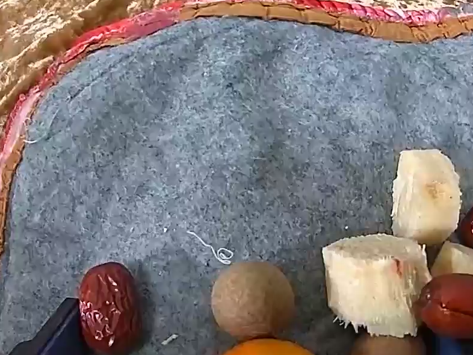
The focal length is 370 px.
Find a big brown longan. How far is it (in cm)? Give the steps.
Pixel: (252, 299)
Endpoints: (211, 305), (294, 294)
Size in the image = sqrt((294 - 211)**2 + (305 - 294)**2) = 84 px
Actual size ~ 2.2 cm
Distance from the camera = focal length * actual size / size in the image = 370 * 2.2 / 84 = 9.7 cm
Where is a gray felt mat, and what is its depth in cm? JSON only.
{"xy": [269, 135], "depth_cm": 12.5}
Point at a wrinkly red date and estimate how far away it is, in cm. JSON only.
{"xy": [109, 308], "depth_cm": 9.2}
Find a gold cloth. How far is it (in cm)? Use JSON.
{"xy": [28, 20], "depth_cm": 18.5}
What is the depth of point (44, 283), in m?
0.104
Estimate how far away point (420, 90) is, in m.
0.131
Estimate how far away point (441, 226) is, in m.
0.095
